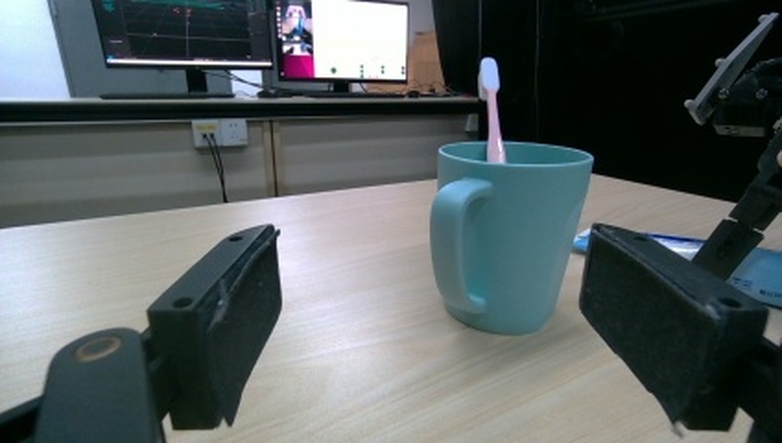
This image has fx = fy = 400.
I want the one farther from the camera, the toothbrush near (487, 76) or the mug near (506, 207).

the toothbrush

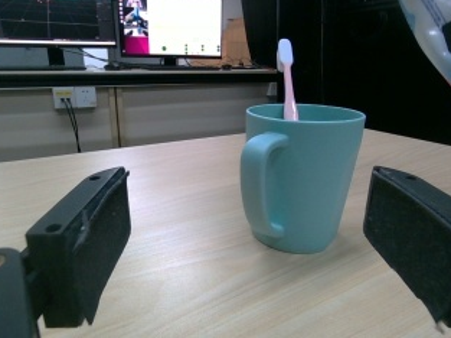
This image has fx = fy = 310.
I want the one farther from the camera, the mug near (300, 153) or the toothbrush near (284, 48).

the toothbrush

